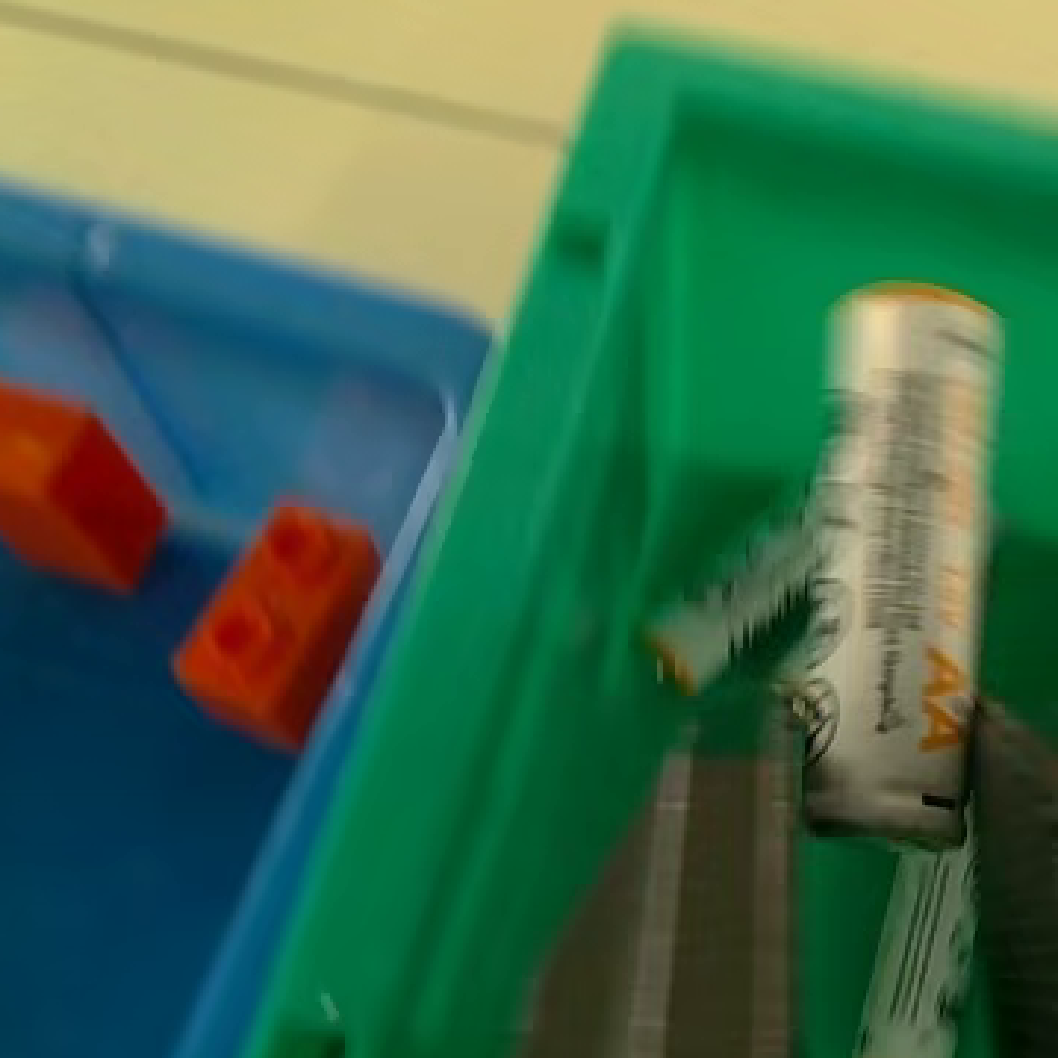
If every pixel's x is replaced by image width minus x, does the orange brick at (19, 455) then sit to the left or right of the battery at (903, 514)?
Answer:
right
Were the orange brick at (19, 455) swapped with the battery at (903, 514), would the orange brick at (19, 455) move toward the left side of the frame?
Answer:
no
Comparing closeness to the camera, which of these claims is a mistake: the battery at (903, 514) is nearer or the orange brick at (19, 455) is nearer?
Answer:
the orange brick is nearer
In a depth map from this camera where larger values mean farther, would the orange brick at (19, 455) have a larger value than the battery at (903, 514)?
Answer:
yes
